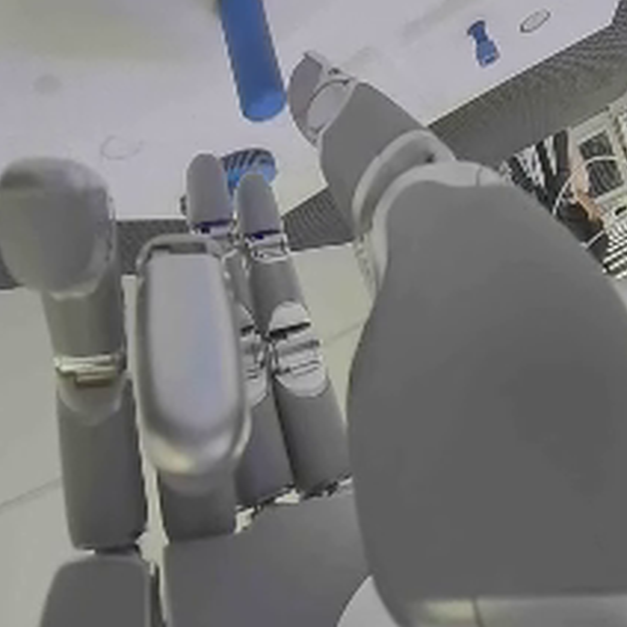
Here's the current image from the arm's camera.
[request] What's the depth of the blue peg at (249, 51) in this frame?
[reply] 12.0 cm
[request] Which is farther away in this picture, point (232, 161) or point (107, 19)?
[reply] point (232, 161)
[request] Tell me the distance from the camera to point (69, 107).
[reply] 15.1 cm
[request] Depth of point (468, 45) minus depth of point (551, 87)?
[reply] -14.0 cm
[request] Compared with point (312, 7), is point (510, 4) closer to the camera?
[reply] no
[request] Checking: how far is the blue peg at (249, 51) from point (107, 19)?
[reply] 5.6 cm
